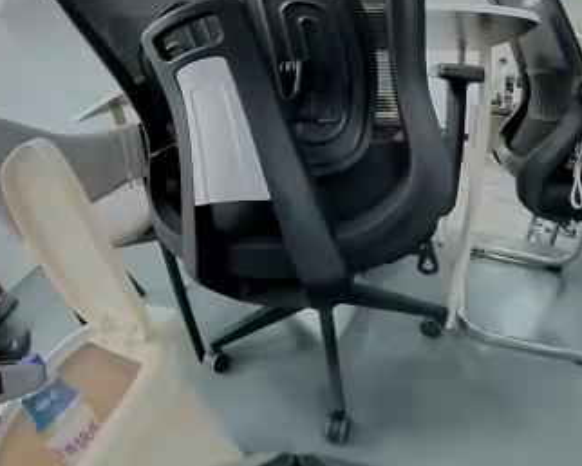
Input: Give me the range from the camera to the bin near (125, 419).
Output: About 0.187 meters from the camera.
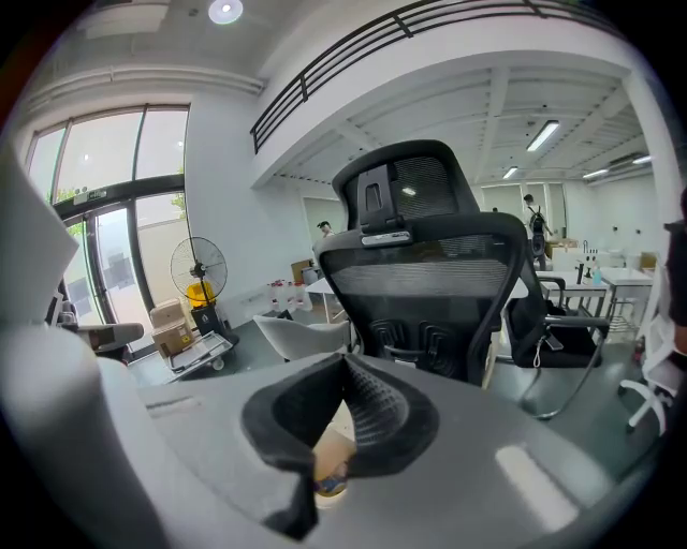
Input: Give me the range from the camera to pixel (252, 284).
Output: About 2.710 meters from the camera.
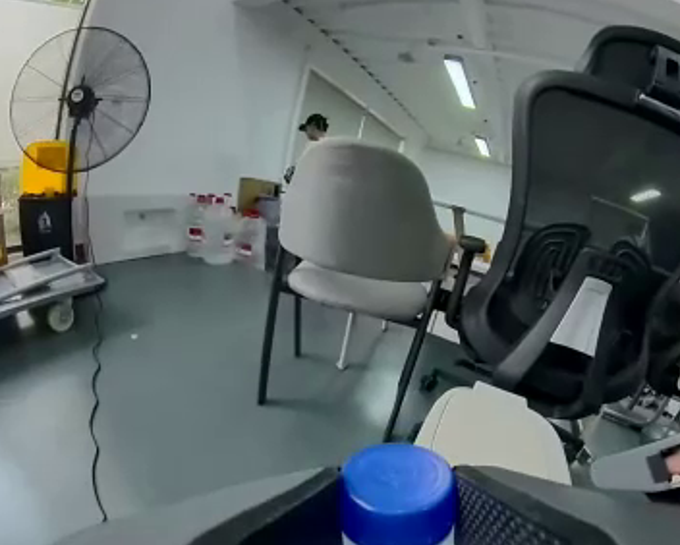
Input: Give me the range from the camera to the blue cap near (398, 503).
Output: About 0.078 meters from the camera.
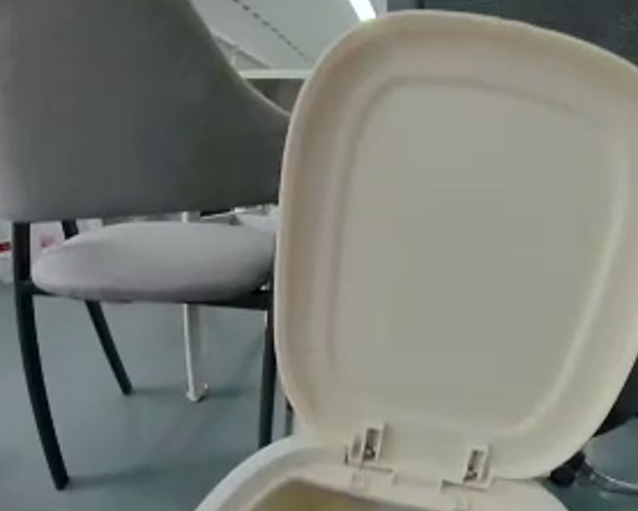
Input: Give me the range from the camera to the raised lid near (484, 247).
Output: About 0.160 meters from the camera.
